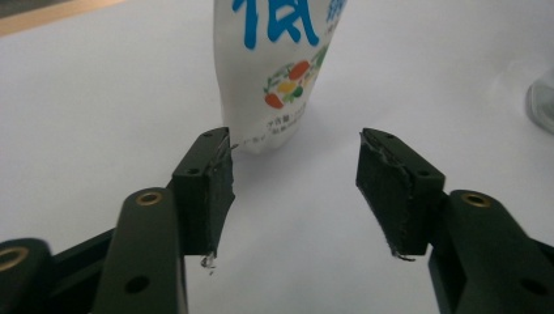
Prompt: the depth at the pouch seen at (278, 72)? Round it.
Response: Maybe 15 cm.

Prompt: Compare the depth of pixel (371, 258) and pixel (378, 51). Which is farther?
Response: Pixel (378, 51), by depth.

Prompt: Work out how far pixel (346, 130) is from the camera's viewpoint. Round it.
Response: 23 cm.

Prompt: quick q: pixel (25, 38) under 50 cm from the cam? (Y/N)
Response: Y.

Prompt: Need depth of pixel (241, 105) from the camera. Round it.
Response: The depth is 16 cm.

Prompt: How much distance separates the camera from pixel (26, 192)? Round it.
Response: Depth: 18 cm.

